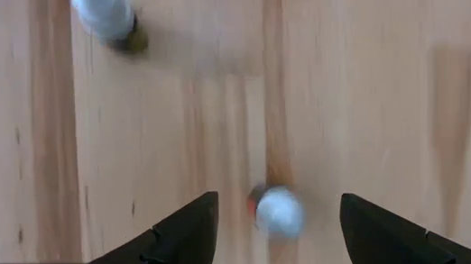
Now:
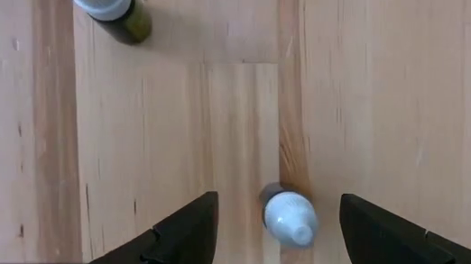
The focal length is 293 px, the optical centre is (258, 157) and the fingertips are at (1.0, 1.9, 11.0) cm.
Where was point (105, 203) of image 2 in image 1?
[104, 205]
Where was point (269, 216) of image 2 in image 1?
[260, 215]
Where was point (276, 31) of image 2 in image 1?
[262, 46]
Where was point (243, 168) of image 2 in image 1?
[234, 171]
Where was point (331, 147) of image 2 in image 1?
[312, 151]
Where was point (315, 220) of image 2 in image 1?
[300, 217]
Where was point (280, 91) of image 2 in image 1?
[266, 101]
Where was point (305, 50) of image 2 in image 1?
[287, 65]
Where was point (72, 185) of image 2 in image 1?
[72, 188]
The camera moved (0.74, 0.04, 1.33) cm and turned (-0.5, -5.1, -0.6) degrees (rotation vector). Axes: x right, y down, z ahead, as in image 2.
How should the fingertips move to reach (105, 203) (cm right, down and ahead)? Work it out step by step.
Same point in image 1: (104, 205)
Lens distortion: small
Corrected for the turn = (104, 205) rotated by (0.5, 5.1, 0.6) degrees = (136, 199)
Disparity in x = 136 - 105 = 31 px
Pixels from centre = 136 - 258 = -122 px
Depth = (focal length * move right - pixels from centre * move ahead) / disparity = (293 * 0.74 - (-122) * 1.33) / 31 = (216.82 - (-162.26)) / 31 = 379.08 / 31 = 12.2 cm
Right of the camera = (x - centre x) * depth / focal length = (105 - 258) * 12.2 / 293 = -6.4 cm
Down from the camera = (y - centre y) * depth / focal length = (203 - 157) * 12.2 / 293 = 1.9 cm
From the fingertips = (right, down, depth) - fingertips = (-6.4, 1.9, 12.2) - (1.0, 1.9, 11.0) = (-7.4, 0.0, 1.2) cm
Between the fingers? no
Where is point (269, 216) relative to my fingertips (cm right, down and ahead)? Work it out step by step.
Same point in image 1: (260, 215)
Lens distortion: small
Corrected for the turn = (260, 215) rotated by (0.5, 5.1, 0.6) degrees = (286, 213)
Disparity in x = 286 - 269 = 17 px
Pixels from centre = 286 - 258 = 28 px
Depth = (focal length * move right - pixels from centre * move ahead) / disparity = (293 * 0.74 - 28 * 1.33) / 17 = (216.82 - 37.24) / 17 = 179.58 / 17 = 10.6 cm
Right of the camera = (x - centre x) * depth / focal length = (269 - 258) * 10.6 / 293 = 0.4 cm
Down from the camera = (y - centre y) * depth / focal length = (216 - 157) * 10.6 / 293 = 2.1 cm
From the fingertips = (right, down, depth) - fingertips = (0.4, 2.1, 10.6) - (1.0, 1.9, 11.0) = (-0.6, 0.2, -0.4) cm
Between the fingers? yes
